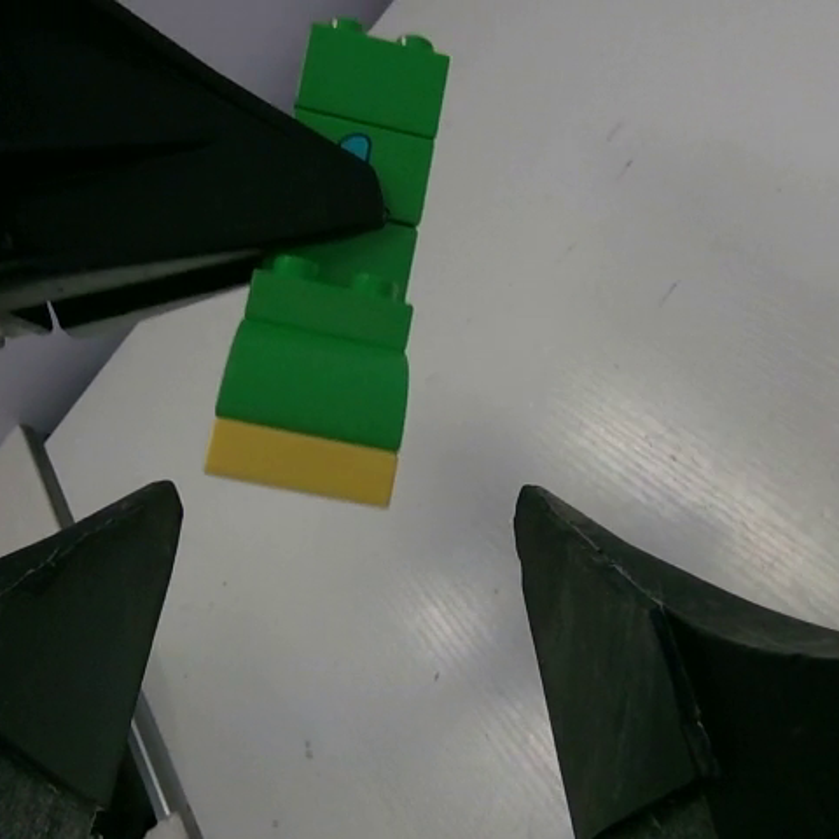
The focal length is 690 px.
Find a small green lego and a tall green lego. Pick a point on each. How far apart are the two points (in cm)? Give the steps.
Small green lego: at (364, 313), depth: about 12.9 cm
Tall green lego: at (313, 394), depth: about 12.0 cm
Difference across the image: about 1.8 cm
Depth difference = 12.9 - 12.0 = 0.9 cm
Total distance = sqrt(difference across the image^2 + depth difference^2) = sqrt(1.8^2 + 0.9^2) = 2.0 cm
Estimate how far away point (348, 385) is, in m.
0.120
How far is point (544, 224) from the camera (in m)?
0.389
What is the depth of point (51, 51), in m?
0.123
